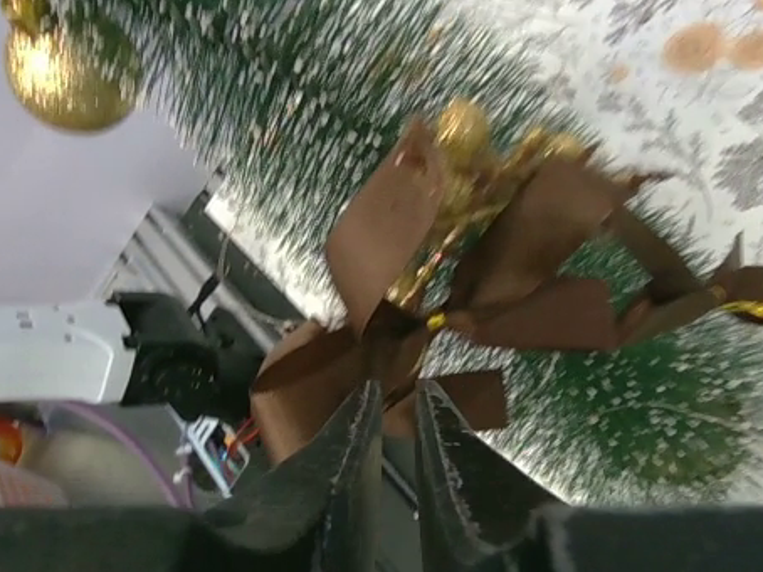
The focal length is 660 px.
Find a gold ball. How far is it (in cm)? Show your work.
Position in the image: (64, 86)
Endpoints: (6, 64), (135, 96)
Span in the image = sqrt((135 - 6)**2 + (96 - 64)**2) = 133 px
True span ~ 3.8 cm
Distance = focal length * true span / span in the image = 660 * 3.8 / 133 = 18.9 cm
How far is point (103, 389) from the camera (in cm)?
46.6
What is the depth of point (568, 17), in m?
0.520
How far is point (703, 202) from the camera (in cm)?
42.1
